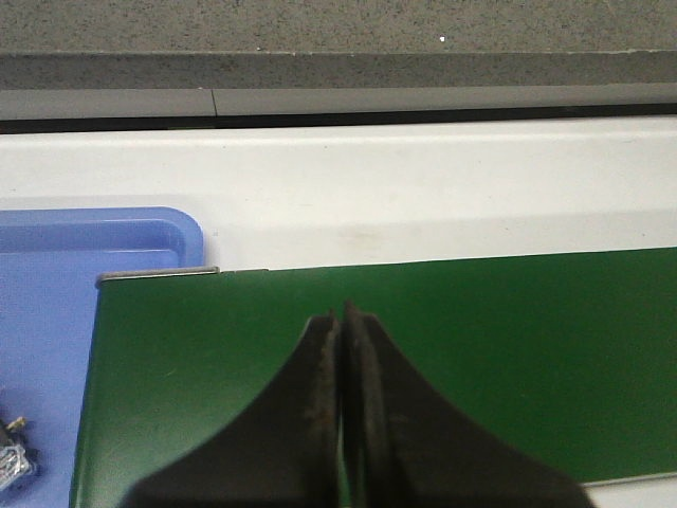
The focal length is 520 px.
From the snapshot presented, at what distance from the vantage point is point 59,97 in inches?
17.95

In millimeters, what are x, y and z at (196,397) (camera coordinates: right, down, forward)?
(-85, 100, 311)

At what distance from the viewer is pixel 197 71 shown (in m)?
0.433

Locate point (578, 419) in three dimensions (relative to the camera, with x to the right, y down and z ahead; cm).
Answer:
(14.4, 11.4, 31.6)

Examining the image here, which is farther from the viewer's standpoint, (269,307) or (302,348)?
(269,307)

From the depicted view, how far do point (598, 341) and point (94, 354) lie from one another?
0.319m

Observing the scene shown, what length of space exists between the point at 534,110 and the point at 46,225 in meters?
0.463

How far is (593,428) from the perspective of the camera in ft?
1.030

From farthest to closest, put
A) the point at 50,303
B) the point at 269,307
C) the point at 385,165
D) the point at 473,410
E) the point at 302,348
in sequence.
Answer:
the point at 385,165 → the point at 50,303 → the point at 269,307 → the point at 473,410 → the point at 302,348

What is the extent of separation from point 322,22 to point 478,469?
0.437 meters

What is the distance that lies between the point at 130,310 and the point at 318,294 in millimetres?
121

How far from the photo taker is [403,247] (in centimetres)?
44.5

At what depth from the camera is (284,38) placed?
0.433m

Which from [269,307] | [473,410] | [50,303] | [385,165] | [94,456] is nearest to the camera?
[94,456]

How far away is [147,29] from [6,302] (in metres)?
0.240

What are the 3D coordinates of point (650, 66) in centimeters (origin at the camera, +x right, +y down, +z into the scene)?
(28.2, -14.9, 47.5)

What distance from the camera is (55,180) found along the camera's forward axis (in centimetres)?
45.6

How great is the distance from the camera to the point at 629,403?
320 mm

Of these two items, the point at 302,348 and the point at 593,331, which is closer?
the point at 302,348

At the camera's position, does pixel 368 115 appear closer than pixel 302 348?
No

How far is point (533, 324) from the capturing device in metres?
0.346

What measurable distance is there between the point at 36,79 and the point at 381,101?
0.295 m

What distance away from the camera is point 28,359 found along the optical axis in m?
0.378
